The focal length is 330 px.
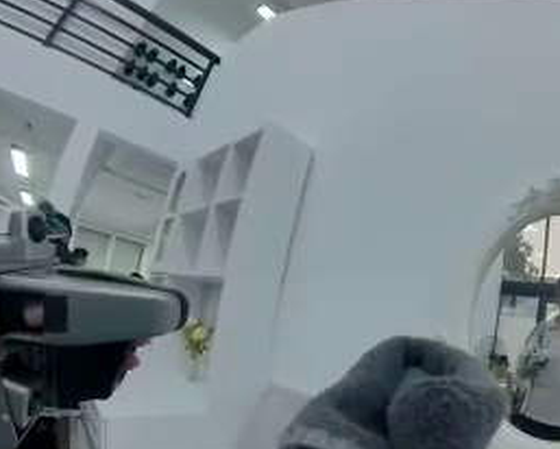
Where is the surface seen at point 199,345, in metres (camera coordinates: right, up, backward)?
(-0.409, -0.552, -1.589)

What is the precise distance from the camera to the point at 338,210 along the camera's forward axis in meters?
1.26

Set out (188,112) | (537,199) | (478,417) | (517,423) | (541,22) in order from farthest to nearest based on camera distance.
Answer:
(188,112) → (541,22) → (537,199) → (517,423) → (478,417)

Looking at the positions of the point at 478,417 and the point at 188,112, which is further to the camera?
the point at 188,112

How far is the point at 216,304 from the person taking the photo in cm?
173.2

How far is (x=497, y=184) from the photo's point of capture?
76.0 cm

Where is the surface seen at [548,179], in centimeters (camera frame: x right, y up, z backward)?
(63.6, 15.1, -64.6)

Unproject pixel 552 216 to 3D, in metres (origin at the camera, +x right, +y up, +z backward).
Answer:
(0.639, 0.055, -0.622)

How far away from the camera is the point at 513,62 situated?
875mm

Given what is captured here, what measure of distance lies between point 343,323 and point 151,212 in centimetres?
386.1

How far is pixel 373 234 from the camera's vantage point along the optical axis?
3.490 feet

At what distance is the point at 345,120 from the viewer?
1.45 m

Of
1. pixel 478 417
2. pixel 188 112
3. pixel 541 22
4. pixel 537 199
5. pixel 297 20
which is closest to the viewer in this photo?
pixel 478 417

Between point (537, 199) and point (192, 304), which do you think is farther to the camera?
point (192, 304)

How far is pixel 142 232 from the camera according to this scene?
463.5cm

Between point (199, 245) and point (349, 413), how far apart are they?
185.9cm

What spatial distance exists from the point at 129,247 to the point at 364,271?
4.19 m

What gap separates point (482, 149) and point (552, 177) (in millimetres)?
238

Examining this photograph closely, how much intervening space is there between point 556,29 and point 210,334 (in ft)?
6.10

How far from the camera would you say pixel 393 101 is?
1248mm

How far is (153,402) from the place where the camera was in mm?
1143

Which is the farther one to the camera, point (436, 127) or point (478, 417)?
point (436, 127)

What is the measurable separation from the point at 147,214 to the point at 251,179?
3408mm
